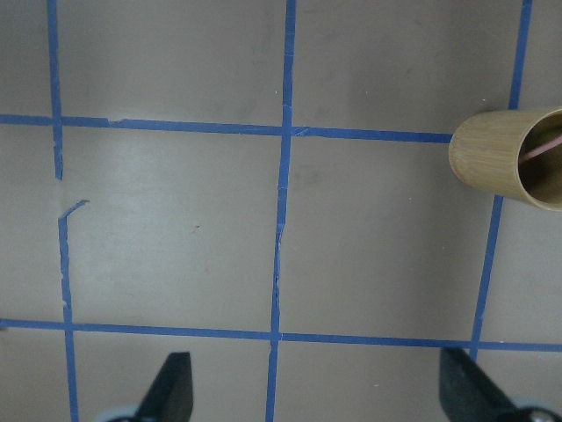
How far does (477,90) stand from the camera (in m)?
0.424

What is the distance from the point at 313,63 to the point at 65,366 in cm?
45.5

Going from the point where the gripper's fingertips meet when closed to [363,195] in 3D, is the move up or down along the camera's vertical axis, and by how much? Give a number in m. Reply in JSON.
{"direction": "up", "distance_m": 0.075}

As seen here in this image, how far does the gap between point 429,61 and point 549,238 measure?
24.0 cm

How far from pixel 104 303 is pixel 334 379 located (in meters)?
0.286

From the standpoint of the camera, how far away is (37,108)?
1.413 ft

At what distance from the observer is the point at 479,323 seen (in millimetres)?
478

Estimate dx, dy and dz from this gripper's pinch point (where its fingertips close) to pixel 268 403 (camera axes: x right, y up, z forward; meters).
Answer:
(-0.030, -0.179, 0.342)

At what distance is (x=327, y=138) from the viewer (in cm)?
43.5

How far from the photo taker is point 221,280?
0.469 metres

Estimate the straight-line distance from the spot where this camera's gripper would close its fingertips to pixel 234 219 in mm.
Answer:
305

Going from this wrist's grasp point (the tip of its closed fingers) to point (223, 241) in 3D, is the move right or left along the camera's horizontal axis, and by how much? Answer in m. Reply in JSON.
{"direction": "left", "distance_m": 0.079}

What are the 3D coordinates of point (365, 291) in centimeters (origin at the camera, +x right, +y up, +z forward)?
(9.6, -9.3, 47.1)

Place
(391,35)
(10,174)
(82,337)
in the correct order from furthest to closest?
(82,337) > (10,174) > (391,35)

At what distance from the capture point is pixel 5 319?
0.481 m

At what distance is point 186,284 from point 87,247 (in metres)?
0.119

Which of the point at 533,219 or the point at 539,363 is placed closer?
the point at 533,219

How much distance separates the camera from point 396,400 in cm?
49.9

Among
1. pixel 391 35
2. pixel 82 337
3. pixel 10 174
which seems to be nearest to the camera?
pixel 391 35

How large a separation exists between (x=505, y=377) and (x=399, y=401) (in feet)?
0.430

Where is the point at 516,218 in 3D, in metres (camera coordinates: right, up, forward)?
(0.259, -0.008, 0.452)

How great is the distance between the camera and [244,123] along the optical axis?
433mm

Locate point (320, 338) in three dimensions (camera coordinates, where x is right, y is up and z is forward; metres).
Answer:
(0.045, -0.151, 0.483)

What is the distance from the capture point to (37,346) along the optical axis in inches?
19.23

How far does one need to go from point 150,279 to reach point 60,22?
11.25 inches

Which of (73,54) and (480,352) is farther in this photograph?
(480,352)

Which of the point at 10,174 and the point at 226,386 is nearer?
the point at 10,174
